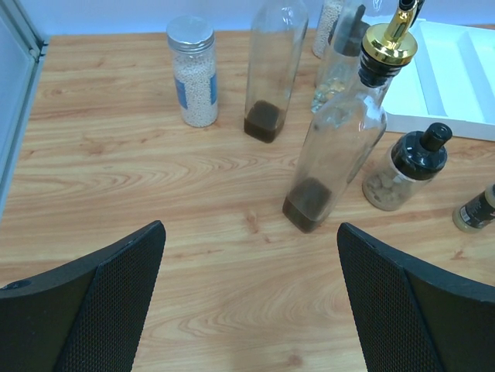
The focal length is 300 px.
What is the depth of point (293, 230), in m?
0.406
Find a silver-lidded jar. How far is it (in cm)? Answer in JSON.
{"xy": [193, 74], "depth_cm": 39.2}
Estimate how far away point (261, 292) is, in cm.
36.4
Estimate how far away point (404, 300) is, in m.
0.084
